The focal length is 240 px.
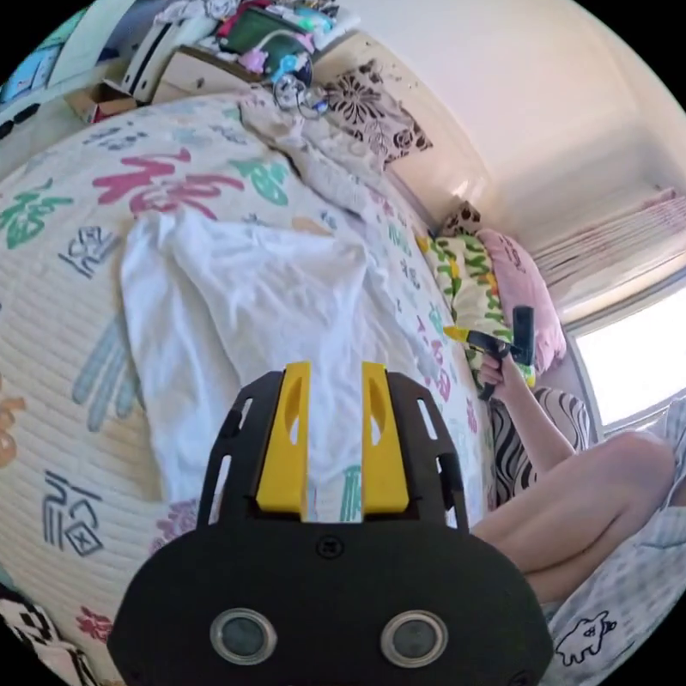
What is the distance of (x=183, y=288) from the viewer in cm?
21.4

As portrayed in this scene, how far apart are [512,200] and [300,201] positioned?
1.839 meters

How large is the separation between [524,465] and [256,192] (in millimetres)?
1135

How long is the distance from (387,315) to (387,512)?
0.456m

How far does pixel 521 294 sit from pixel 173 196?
51.36 inches

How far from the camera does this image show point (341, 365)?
33.3cm

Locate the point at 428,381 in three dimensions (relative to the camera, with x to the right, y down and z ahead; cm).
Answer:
(19.8, 8.7, 52.8)

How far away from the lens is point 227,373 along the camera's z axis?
0.220m

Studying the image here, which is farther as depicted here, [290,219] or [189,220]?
[290,219]

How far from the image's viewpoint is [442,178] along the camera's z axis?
1324mm

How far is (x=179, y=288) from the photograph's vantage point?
21.1cm

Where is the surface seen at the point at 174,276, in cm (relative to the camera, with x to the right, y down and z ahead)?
(-17.5, -7.1, 21.0)

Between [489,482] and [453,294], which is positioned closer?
[489,482]

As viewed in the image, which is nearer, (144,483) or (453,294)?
(144,483)

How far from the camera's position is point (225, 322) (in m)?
0.229

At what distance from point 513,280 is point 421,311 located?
2.402ft

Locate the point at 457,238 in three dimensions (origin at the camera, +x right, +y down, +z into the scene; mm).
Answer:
(682, -632, 1278)

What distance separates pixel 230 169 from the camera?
0.336m

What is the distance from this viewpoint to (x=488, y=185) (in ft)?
4.365

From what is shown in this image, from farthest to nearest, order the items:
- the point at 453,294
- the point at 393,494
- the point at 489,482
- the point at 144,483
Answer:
the point at 453,294
the point at 489,482
the point at 144,483
the point at 393,494

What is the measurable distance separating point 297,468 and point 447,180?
1.854 meters

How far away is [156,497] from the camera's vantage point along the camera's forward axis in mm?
127

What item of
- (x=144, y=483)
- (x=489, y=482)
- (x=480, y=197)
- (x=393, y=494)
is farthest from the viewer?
(x=480, y=197)
